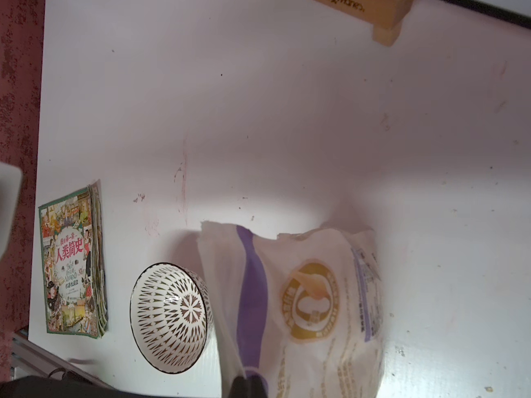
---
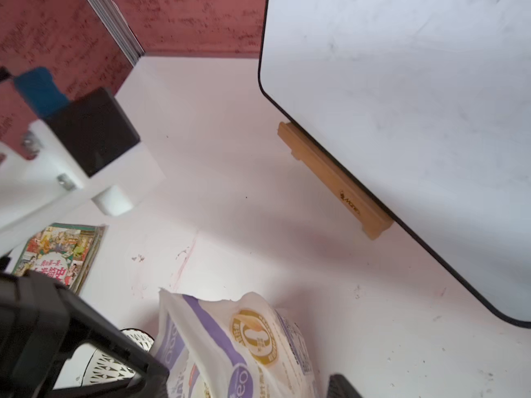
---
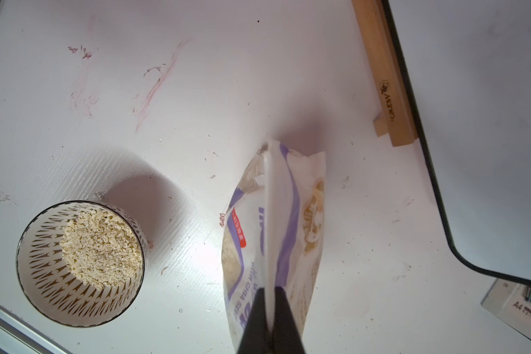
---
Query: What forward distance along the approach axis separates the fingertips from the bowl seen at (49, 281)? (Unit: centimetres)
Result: Approx. 9.6cm.
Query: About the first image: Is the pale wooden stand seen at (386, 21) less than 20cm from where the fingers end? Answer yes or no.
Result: no
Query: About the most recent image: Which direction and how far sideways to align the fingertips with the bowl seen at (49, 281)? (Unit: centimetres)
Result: Estimate: 21.9cm left.
